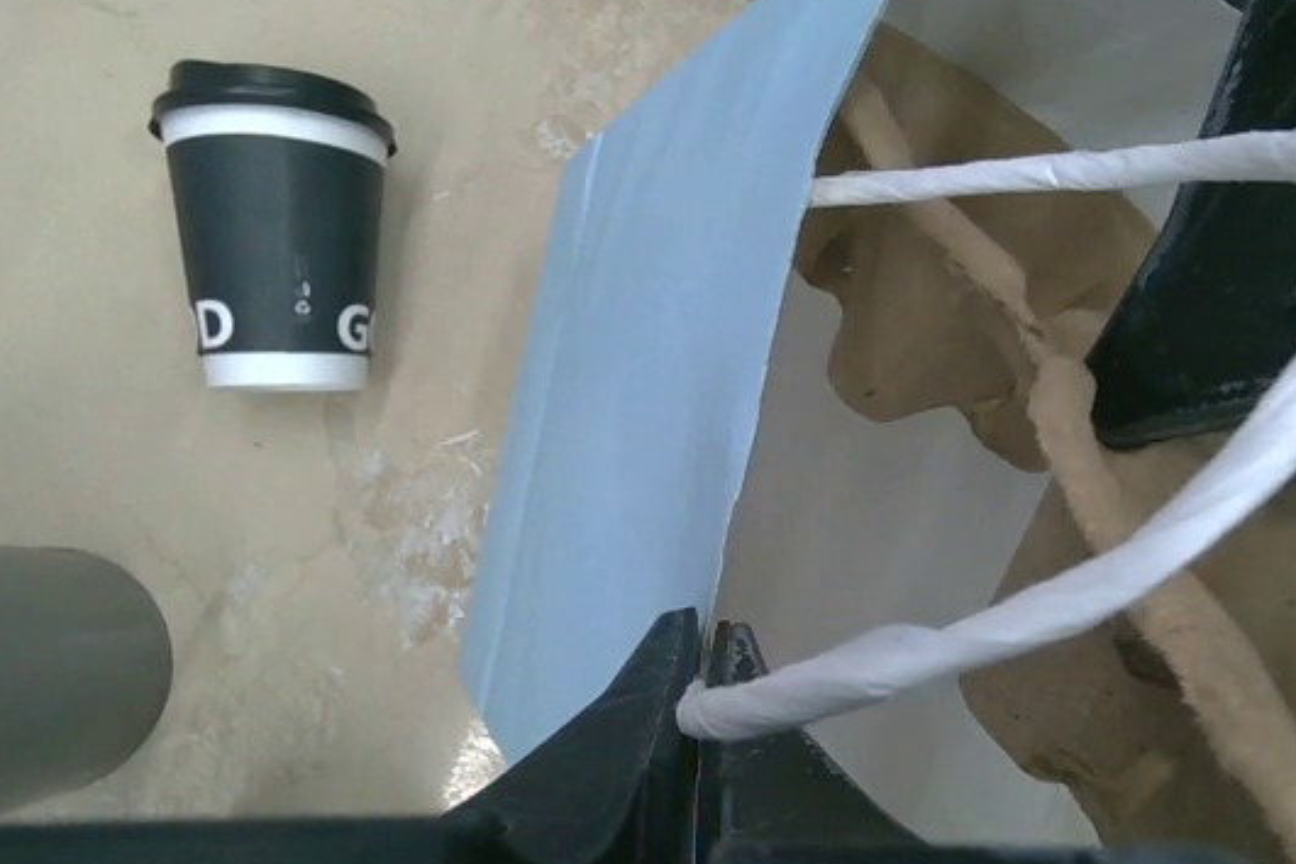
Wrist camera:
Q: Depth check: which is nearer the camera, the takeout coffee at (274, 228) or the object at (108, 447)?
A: the takeout coffee
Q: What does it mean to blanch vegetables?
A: boil briefly, then chill in ice water
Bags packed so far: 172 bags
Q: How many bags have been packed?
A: 172 bags
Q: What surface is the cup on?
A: a worn beige surface
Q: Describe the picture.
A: A black and white paper cup lies near a light blue paper bag with white twisted handles, with black gripper fingers at the bag's edge and brown paper inside it.
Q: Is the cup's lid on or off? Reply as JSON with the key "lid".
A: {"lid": "on"}
